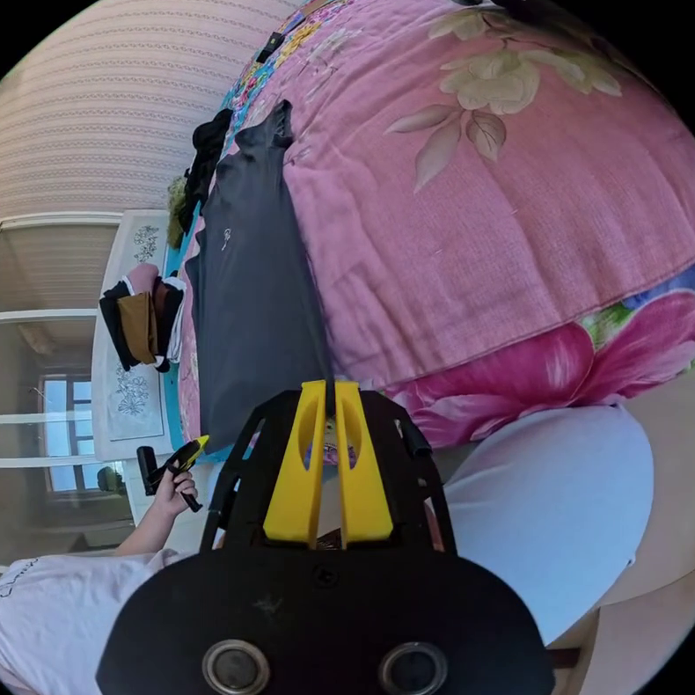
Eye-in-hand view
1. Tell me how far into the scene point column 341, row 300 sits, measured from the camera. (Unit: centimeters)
18.0 cm
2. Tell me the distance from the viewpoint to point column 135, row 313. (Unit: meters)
0.599 m
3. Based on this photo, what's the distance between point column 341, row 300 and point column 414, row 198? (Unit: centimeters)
8.6 cm
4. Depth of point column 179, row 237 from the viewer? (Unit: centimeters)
106.8 cm
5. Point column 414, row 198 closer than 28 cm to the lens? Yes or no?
yes
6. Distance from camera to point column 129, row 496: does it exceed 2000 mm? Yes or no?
no
